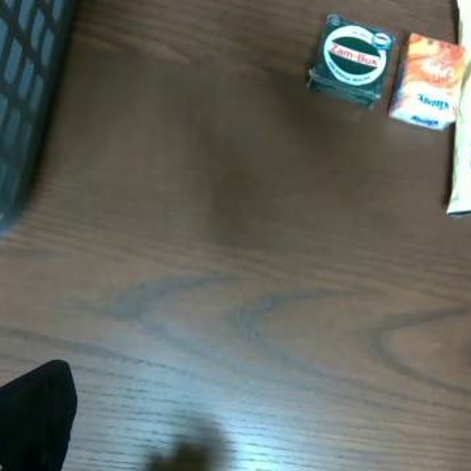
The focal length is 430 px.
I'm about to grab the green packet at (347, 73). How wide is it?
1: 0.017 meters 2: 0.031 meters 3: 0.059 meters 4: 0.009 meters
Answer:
3: 0.059 meters
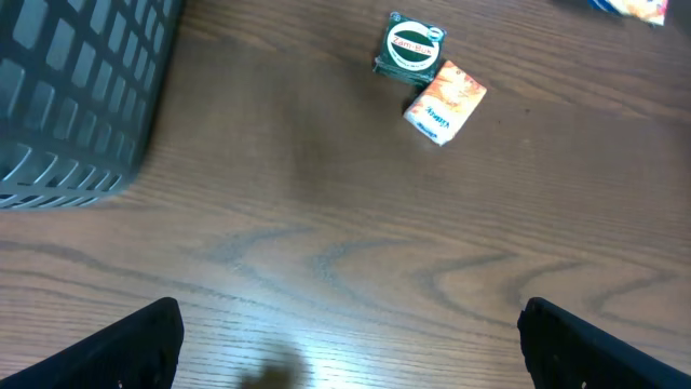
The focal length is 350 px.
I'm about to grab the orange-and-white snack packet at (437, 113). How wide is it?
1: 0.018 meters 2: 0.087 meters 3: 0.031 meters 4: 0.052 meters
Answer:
4: 0.052 meters
